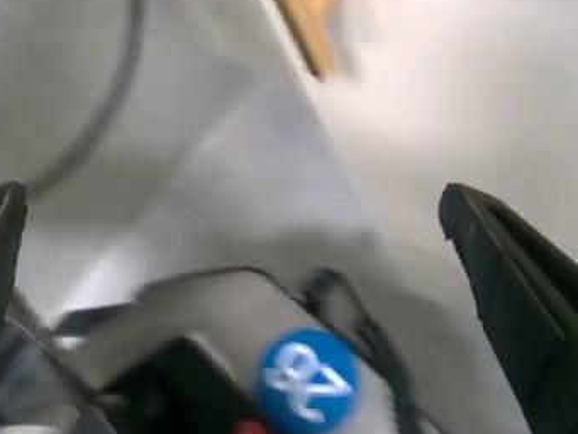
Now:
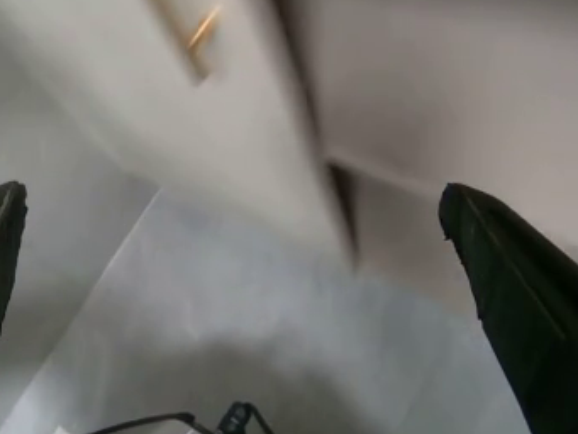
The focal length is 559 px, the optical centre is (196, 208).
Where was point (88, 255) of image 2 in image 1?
[184, 119]
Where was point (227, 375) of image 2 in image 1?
[312, 260]
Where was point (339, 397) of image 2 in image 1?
[434, 298]
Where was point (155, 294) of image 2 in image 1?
[247, 171]
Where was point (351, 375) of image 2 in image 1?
[452, 278]
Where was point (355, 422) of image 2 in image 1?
[447, 327]
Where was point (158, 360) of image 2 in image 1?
[241, 237]
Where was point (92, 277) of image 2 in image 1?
[185, 144]
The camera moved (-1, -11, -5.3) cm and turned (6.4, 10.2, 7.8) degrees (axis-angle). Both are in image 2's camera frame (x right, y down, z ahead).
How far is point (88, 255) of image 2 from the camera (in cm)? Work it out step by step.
Same point in image 1: (184, 119)
Lens distortion: small
With the camera's turn undone = (184, 119) rotated by (-6.4, -10.2, -7.8) degrees = (76, 190)
Parallax in y = 190 - 255 = -65 px
Pixels from centre = 190 - 208 = -18 px
Depth = (focal length * move down - pixels from centre * move ahead) / parallax = (559 * (-11) - (-18) * (-5.3)) / (-65) = (-6149 - 95.4) / (-65) = -6244.4 / (-65) = 96.1 cm
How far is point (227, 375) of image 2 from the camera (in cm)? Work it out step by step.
Same point in image 1: (312, 260)
Lens distortion: small
With the camera's turn undone = (312, 260) rotated by (-6.4, -10.2, -7.8) degrees = (222, 313)
Parallax in y = 313 - 375 = -62 px
Pixels from centre = 313 - 208 = 105 px
Depth = (focal length * move down - pixels from centre * move ahead) / parallax = (559 * (-11) - 105 * (-5.3)) / (-62) = (-6149 - (-556.5)) / (-62) = -5592.5 / (-62) = 90.2 cm
